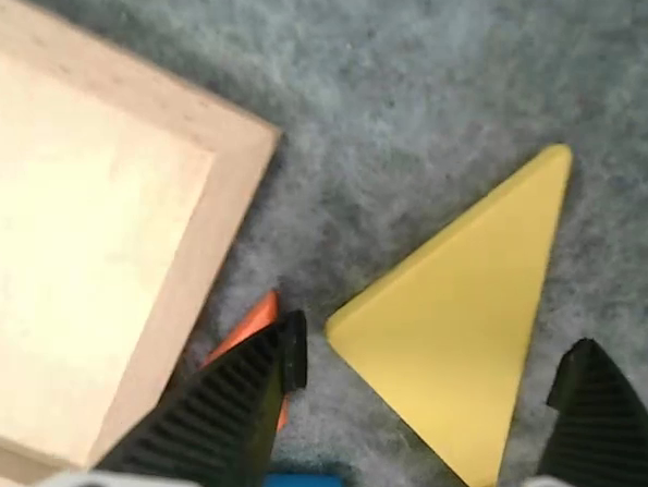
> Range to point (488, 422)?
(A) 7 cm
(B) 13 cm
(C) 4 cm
(B) 13 cm
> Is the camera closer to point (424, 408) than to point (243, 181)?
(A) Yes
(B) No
(B) No
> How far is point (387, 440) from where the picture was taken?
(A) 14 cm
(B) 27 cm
(A) 14 cm
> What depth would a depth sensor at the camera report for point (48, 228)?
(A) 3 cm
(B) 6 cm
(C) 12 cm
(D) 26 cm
(C) 12 cm
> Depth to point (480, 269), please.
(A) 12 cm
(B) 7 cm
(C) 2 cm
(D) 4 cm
(A) 12 cm
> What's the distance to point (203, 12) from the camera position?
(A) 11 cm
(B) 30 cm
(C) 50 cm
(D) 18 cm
(A) 11 cm
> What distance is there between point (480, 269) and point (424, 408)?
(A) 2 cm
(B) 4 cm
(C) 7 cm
(B) 4 cm
